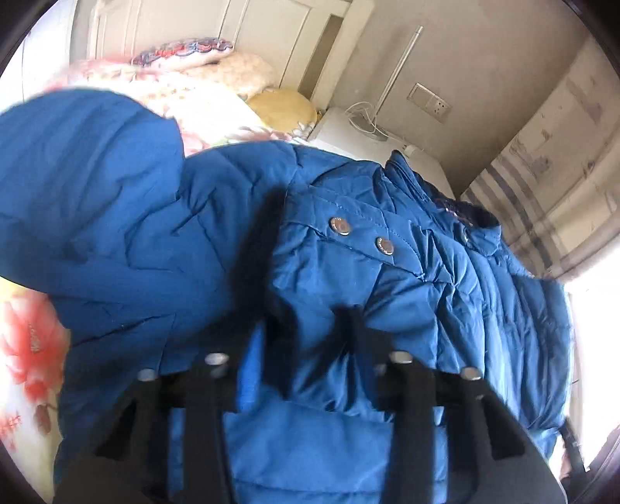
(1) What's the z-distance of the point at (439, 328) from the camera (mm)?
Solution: Roughly 131 millimeters.
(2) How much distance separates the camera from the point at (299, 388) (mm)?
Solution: 92 millimeters or so.
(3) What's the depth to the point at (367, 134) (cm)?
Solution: The camera is 70.4 centimeters from the point at (367, 134).
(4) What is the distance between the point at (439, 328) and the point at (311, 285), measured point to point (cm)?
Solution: ~9.0 centimeters
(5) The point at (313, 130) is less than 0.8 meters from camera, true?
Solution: yes
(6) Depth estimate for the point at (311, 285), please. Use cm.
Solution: Its depth is about 11.2 centimeters.
